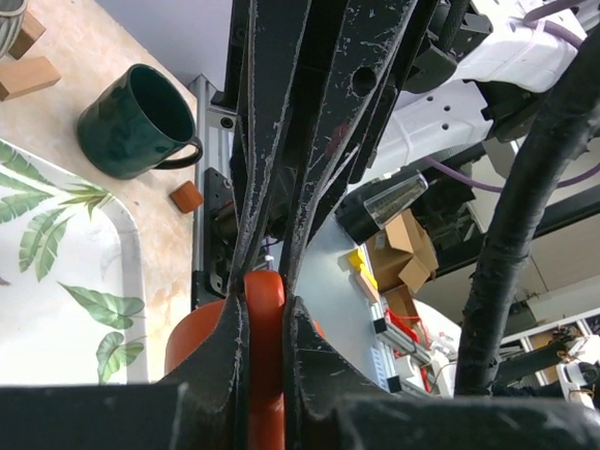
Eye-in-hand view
- how wide the mug at (135, 128) is?
1: 32 millimetres
2: 49 millimetres
3: 113 millimetres
4: 74 millimetres
- 3
